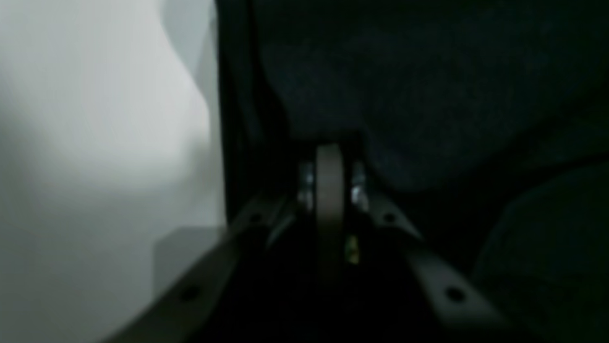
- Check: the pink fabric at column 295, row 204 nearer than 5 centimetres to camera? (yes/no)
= not in view
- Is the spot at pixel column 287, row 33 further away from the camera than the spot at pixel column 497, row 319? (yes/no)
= yes
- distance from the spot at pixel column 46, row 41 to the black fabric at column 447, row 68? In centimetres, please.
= 16.4
